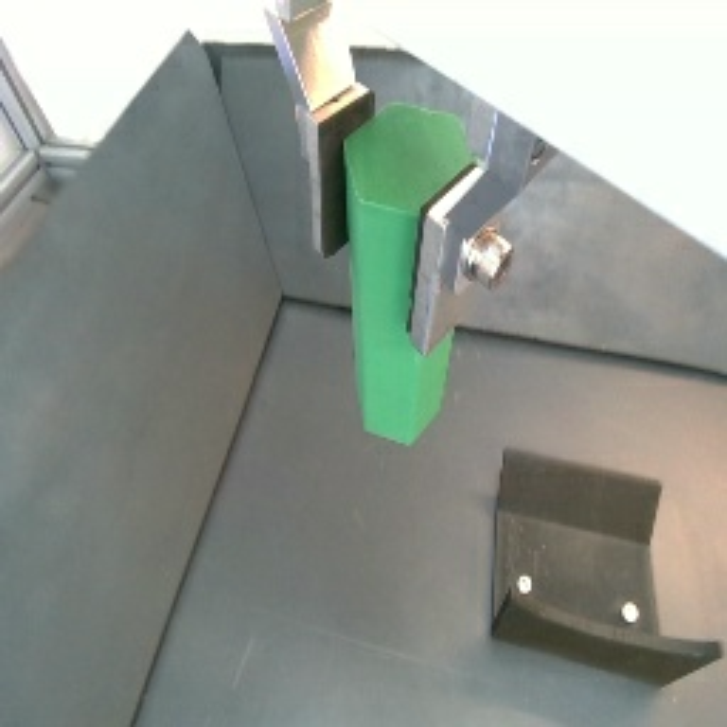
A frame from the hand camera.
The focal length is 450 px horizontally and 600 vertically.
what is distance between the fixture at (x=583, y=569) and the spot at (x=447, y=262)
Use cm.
31.3 cm.
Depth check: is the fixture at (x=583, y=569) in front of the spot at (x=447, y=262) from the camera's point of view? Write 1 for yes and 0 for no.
0
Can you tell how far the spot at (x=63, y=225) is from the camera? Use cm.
35.0 cm.
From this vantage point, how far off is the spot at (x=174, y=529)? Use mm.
372 mm.
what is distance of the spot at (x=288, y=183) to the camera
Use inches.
19.2 in.
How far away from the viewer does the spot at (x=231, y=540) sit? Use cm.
38.7 cm.
